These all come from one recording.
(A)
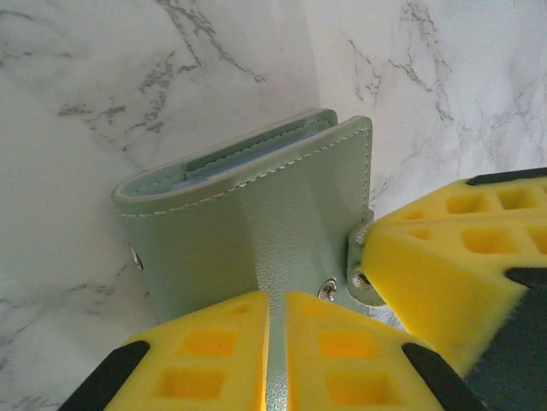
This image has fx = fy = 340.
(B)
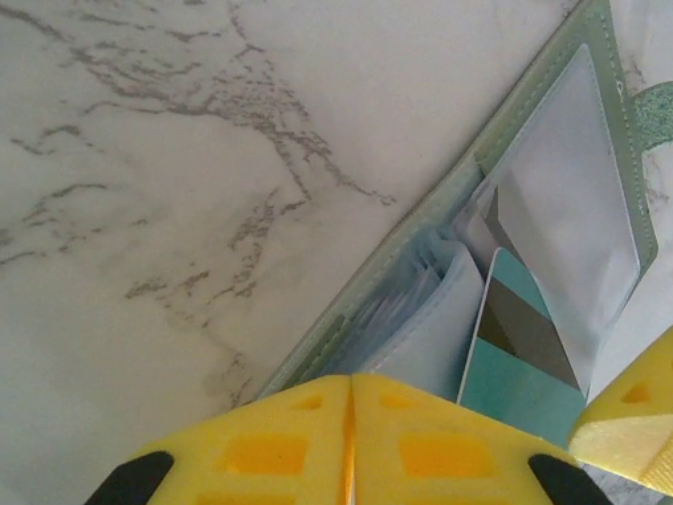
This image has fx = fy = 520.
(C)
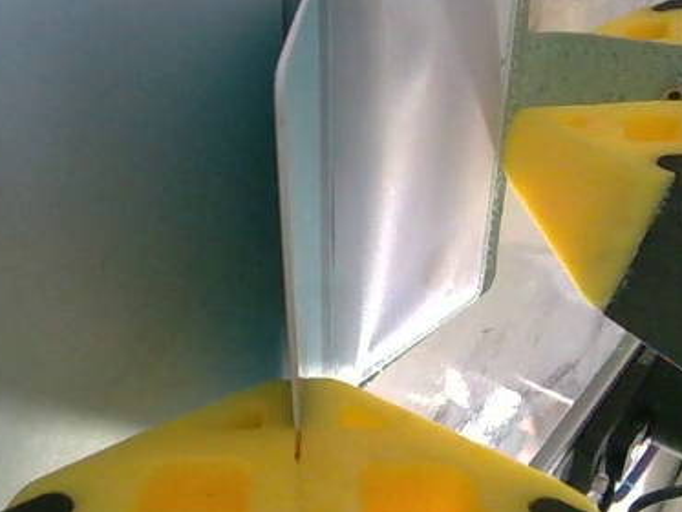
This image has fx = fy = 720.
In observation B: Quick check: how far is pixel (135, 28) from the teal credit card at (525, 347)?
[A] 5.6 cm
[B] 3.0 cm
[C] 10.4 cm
C
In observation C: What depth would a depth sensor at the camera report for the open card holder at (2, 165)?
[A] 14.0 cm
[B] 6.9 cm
B
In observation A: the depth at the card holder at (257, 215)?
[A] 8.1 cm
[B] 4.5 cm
A
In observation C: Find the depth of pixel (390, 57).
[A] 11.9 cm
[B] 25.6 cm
A
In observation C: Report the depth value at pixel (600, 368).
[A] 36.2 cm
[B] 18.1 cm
A
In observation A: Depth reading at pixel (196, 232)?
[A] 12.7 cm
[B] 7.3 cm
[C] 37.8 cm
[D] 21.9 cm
B
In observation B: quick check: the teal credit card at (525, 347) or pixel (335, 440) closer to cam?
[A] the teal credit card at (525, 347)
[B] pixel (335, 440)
B
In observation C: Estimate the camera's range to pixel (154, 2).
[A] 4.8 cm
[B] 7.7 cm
B
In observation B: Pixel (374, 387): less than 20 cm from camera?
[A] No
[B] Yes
B
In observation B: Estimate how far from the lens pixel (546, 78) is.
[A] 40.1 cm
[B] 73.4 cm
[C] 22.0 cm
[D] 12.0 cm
D
